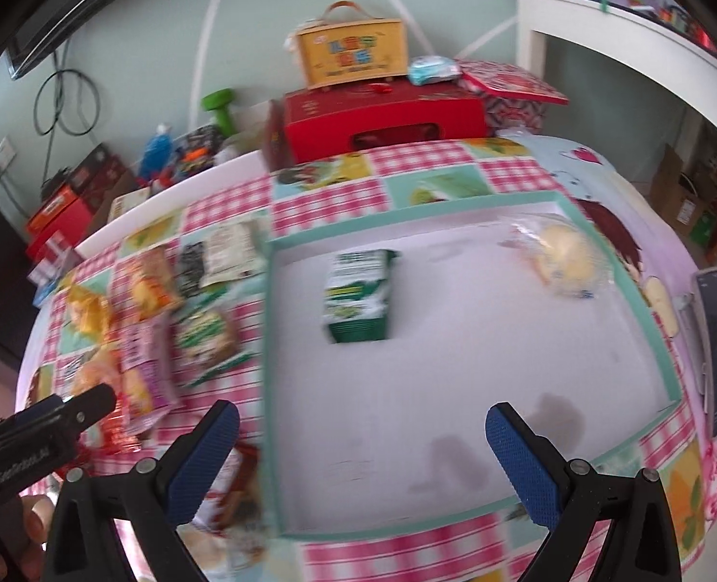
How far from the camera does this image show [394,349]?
0.672 feet

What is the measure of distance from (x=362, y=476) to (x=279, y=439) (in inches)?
2.42

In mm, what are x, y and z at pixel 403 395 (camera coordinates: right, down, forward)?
(30, 68, 184)

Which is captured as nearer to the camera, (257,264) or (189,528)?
(189,528)

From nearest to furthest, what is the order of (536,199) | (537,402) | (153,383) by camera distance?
(537,402) < (153,383) < (536,199)

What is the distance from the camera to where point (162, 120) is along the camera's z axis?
1.643ft

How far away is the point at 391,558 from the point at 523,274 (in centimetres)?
23.3

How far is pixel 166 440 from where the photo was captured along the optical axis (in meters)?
0.184

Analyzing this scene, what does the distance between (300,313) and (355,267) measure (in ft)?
0.193

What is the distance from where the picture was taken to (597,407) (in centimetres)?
14.7

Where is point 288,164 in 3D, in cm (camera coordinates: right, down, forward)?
(-11.8, -21.6, 46.2)

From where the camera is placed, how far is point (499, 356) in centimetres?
18.7

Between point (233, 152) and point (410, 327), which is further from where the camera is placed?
point (233, 152)

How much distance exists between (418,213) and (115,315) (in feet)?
1.198

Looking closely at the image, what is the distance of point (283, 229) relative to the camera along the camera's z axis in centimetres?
29.9

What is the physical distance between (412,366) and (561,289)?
0.446 feet

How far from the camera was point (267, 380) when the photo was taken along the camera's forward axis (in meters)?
0.186

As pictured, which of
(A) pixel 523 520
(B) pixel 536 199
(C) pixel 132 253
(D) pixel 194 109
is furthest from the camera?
(D) pixel 194 109

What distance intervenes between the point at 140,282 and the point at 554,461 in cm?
33.3

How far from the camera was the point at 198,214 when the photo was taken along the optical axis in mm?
334

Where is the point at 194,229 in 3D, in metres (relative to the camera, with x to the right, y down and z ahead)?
(-0.201, -0.079, 0.320)

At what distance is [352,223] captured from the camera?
0.254 meters

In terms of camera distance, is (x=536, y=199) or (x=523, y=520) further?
(x=536, y=199)
